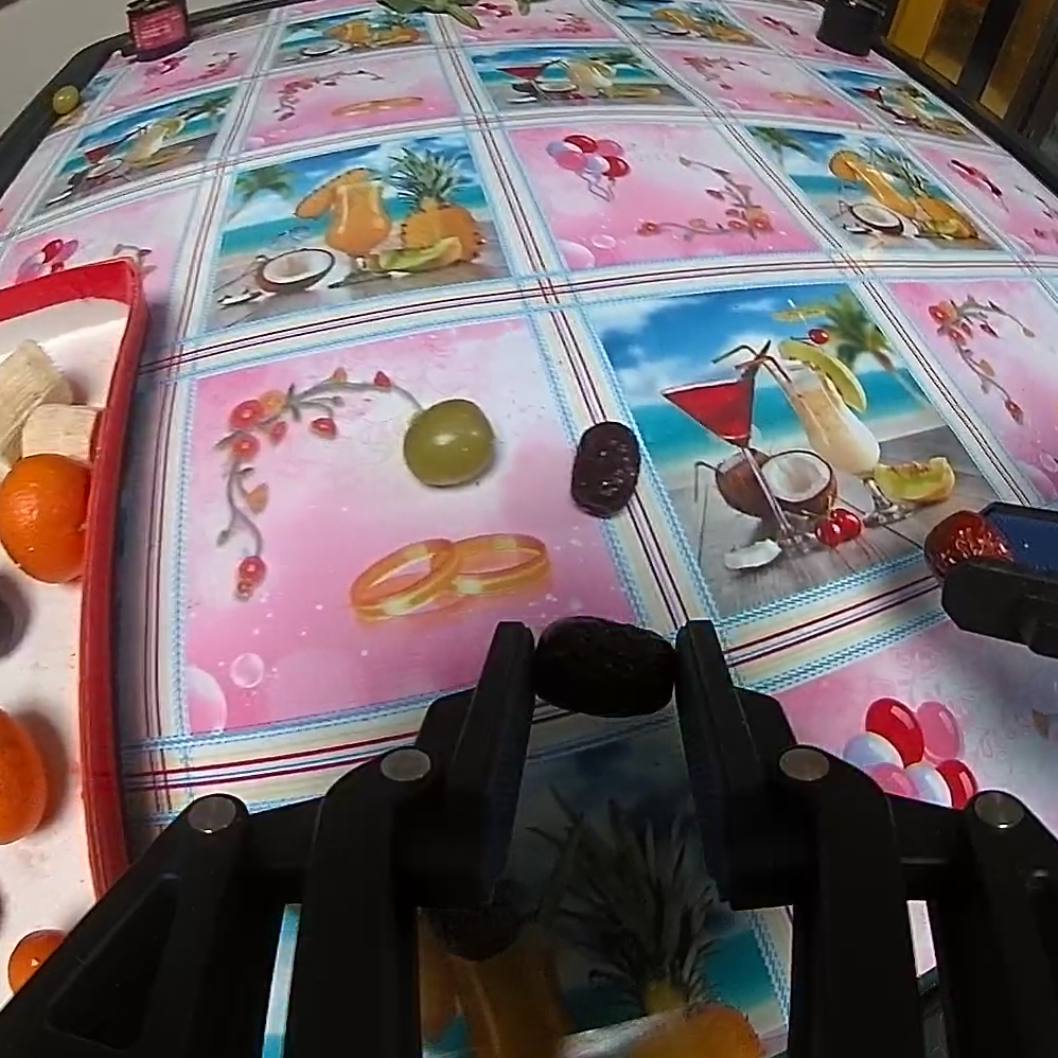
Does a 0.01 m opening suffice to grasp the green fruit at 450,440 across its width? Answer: no
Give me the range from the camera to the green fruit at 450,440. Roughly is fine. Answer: 18 cm
